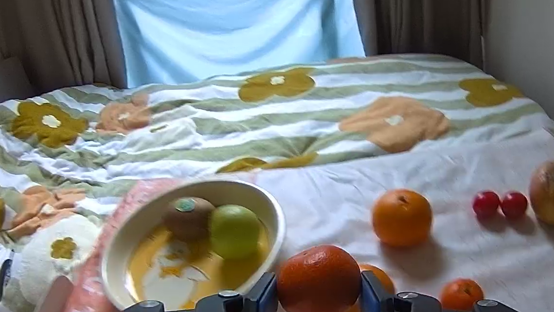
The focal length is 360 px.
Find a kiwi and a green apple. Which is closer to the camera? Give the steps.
Kiwi: pixel (187, 217), depth ≈ 36.2 cm
Green apple: pixel (235, 228), depth ≈ 32.6 cm
Depths: 32.6 < 36.2
Closer to the camera: green apple
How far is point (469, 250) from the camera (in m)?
0.34
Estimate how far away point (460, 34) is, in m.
1.40
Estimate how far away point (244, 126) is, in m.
1.00
